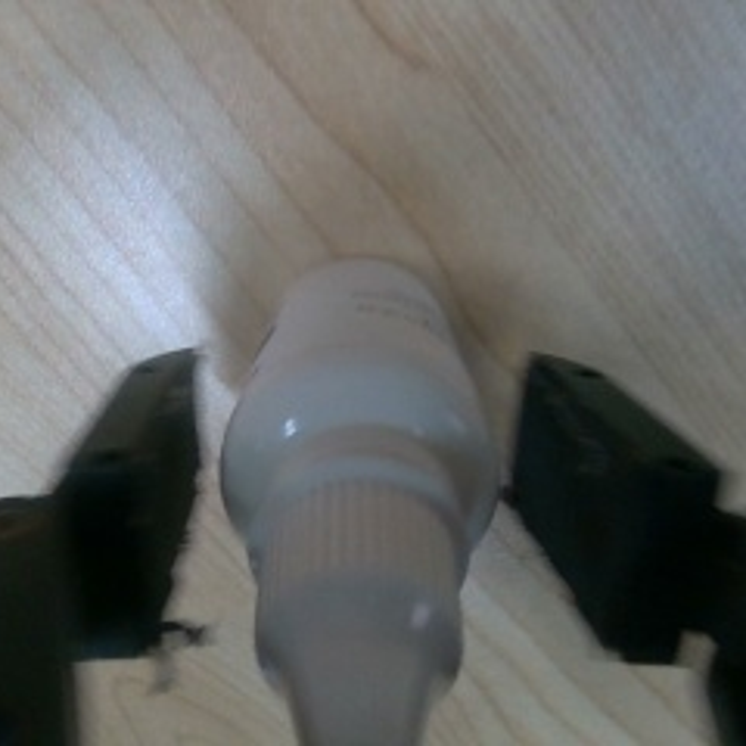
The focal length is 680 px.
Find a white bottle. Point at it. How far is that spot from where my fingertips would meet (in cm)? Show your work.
Where the fingertips would meet: pixel (344, 424), depth ≈ 11.2 cm
White bottle: pixel (359, 467), depth ≈ 6.6 cm
Ahead = object depth - fingertip depth = 6.6 - 11.2 = -4.6 cm
Right of the fingertips ≈ -0.2 cm
Down from the fingertips ≈ 0.1 cm
Distance = √(ahead² + right² + down²) = √((-4.6)² + (-0.2)² + 0.1²) = 4.6 cm
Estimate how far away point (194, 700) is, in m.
0.155
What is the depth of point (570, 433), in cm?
8.1
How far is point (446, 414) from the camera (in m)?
0.071
